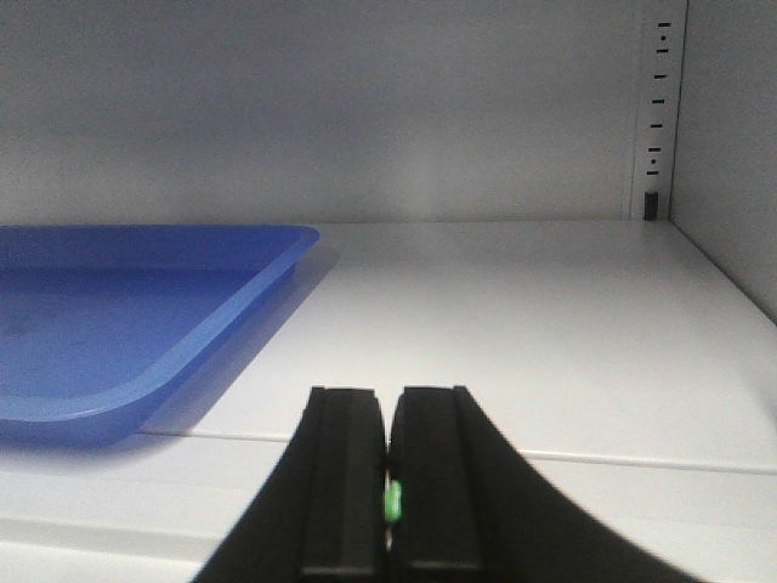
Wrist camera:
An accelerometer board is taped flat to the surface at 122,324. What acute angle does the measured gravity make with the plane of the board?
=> Approx. 89 deg.
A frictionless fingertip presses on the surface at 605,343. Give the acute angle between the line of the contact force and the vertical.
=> Approx. 0 deg.
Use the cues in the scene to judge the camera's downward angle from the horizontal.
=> Approx. 21 deg.
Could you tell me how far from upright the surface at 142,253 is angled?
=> Approx. 24 deg.
